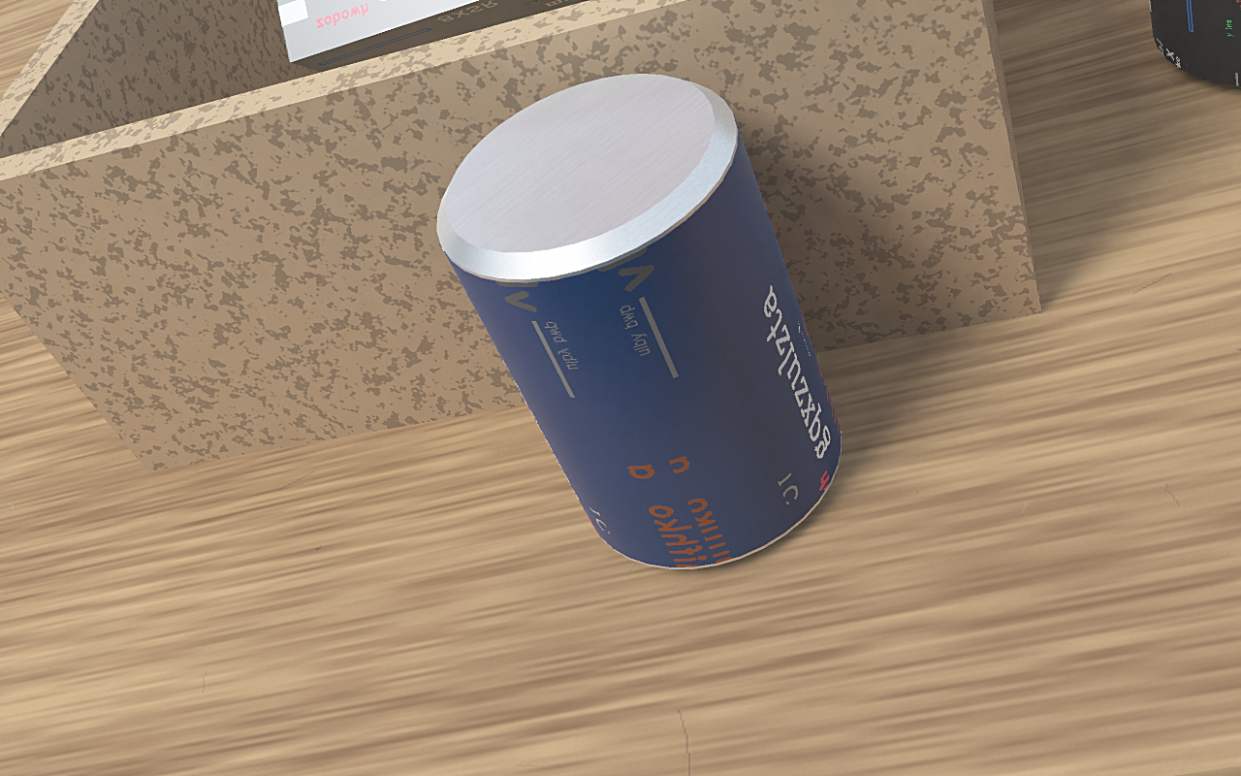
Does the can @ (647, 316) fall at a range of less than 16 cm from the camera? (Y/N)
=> N
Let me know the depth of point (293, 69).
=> 60.6 cm
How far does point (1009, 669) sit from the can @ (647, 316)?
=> 11.5 cm
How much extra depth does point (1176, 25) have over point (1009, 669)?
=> 11.3 cm
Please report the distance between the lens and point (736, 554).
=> 36.4 cm
